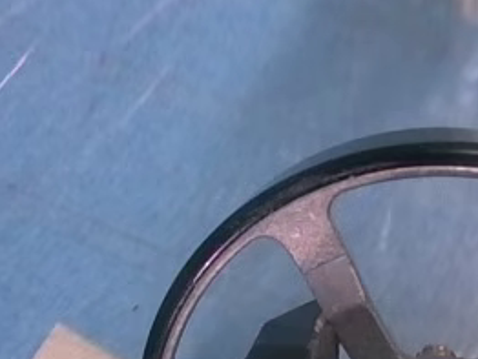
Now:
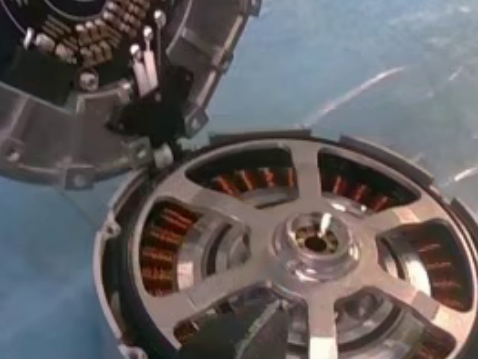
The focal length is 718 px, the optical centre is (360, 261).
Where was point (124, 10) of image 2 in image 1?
out of view
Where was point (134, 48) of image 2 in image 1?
out of view
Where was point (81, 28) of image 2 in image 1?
out of view
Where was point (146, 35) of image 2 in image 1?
out of view
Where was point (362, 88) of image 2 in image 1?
out of view
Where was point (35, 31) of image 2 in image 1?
out of view
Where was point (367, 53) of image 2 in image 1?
out of view
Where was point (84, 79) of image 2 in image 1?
out of view
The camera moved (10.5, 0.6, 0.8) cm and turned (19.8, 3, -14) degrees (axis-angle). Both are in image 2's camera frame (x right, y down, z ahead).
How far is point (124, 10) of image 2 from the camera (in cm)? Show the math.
In image 1: out of view, so can't triangulate
Estimated depth: about 15.4 cm
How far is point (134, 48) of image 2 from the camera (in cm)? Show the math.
In image 1: out of view, so can't triangulate
Estimated depth: about 16.0 cm
